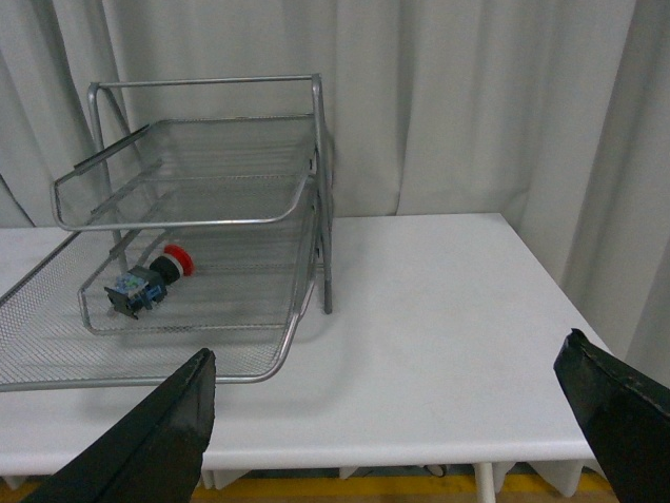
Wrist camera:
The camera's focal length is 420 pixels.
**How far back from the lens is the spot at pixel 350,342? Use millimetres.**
485

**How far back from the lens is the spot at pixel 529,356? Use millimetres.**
456

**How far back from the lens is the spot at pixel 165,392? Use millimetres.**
81

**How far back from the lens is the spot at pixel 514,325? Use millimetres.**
501

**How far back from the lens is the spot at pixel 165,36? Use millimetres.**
606

